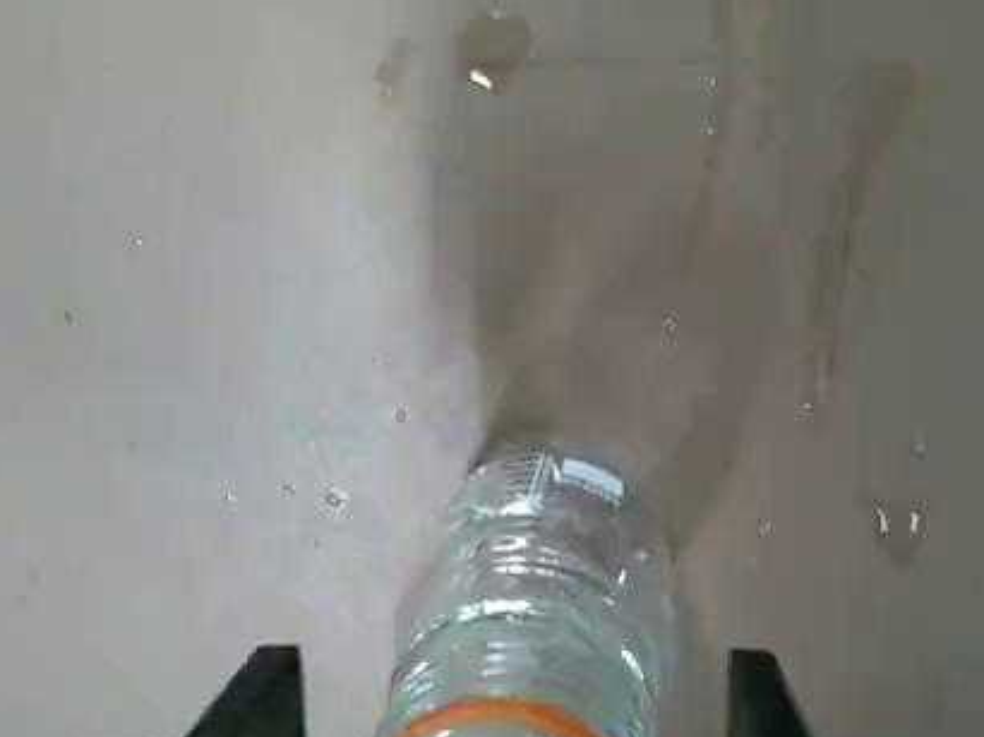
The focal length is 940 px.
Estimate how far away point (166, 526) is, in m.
0.24
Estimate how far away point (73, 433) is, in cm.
23.3
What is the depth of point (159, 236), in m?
0.22
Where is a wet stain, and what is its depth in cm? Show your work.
Position in the image: (882, 90)
Endpoints: (806, 354), (888, 60)
Apparent size = √((888 - 806)² + (354 - 60)²) = 305 px
Actual size ≈ 6.6 cm
Depth = focal length × actual size / apparent size = 940 × 6.6 / 305 = 20.3 cm
